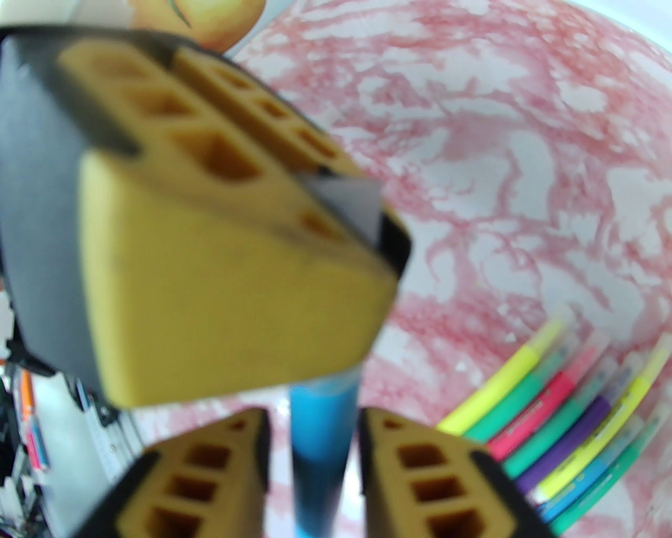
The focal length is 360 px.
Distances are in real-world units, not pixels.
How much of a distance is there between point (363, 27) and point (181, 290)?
0.45 metres

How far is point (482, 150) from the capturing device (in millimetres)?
241

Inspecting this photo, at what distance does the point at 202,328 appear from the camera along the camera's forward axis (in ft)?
0.12

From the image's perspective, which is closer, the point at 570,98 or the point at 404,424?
the point at 404,424

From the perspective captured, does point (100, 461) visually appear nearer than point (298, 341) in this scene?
No

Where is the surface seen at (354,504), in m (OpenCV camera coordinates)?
(0.028, 0.172, 0.193)

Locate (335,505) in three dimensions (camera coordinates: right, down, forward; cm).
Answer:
(0.7, 8.3, 9.3)

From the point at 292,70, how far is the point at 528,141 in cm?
30.0

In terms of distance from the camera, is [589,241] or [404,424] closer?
[404,424]

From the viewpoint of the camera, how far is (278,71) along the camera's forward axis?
414 mm

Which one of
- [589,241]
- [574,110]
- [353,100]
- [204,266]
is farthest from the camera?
[353,100]

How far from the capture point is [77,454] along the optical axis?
1.212 ft

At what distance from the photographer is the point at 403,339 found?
224 mm

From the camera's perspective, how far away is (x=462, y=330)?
206 millimetres

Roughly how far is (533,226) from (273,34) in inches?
18.64

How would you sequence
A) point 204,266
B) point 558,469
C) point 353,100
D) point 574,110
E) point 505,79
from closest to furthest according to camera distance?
point 204,266 < point 558,469 < point 574,110 < point 505,79 < point 353,100

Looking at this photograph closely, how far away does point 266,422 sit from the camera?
0.08 meters

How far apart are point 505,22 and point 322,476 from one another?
1.372 ft

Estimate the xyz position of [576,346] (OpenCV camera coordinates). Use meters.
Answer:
(0.154, 0.054, 0.155)

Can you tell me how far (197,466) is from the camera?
0.204ft

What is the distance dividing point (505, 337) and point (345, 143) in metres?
0.21

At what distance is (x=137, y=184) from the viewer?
0.088ft

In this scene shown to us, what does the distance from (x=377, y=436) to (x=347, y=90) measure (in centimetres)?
33.9
